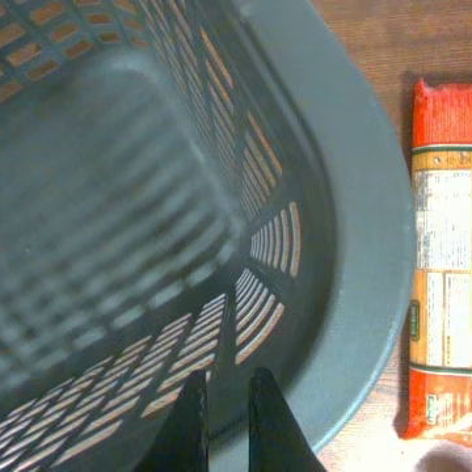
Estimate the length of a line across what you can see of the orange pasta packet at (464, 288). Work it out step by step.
Real size ≈ 29.2 cm
Opposite edges: (464, 86), (465, 445)
Size in pixels = √((465 - 464)² + (445 - 86)²) = 359 px
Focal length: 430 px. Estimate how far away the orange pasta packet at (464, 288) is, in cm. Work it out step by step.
Depth = focal length · real size / size in pixels = 430 · 29.2 / 359 = 35.0 cm
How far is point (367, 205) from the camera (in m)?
0.099
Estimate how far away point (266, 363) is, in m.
0.111
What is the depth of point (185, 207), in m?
0.361
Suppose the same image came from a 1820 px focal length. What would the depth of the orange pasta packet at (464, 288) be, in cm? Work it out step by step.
Depth = focal length · real size / size in pixels = 1820 · 29.2 / 359 = 148.0 cm
